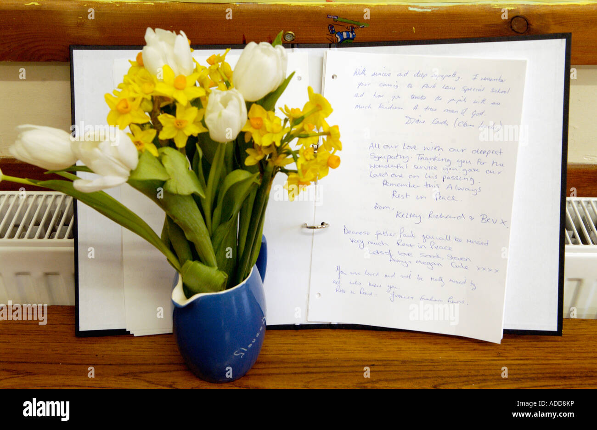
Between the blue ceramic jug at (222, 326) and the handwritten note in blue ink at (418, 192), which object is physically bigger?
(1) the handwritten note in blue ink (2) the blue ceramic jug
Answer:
1
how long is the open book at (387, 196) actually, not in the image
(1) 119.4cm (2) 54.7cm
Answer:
2
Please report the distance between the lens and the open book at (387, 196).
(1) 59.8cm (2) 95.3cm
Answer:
1
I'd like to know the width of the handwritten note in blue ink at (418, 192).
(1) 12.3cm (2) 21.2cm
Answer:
2
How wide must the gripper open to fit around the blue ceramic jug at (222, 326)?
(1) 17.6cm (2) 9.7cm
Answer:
2
